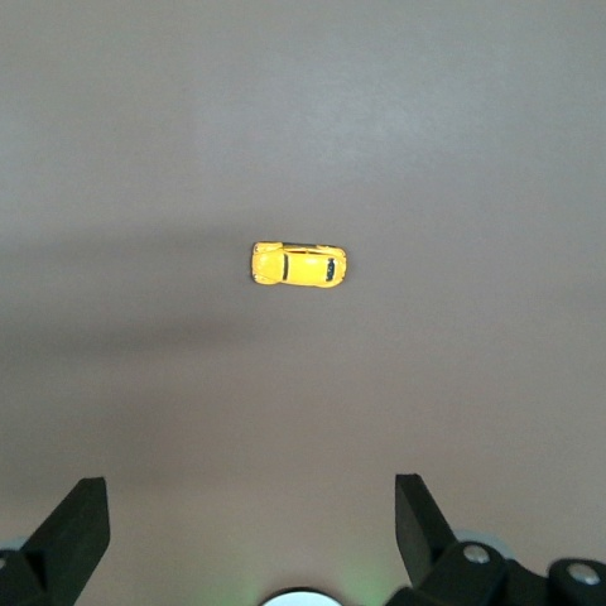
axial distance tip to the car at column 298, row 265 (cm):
38.6
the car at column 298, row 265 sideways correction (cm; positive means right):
+2.9
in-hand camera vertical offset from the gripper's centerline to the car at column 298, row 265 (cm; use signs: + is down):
-5.9
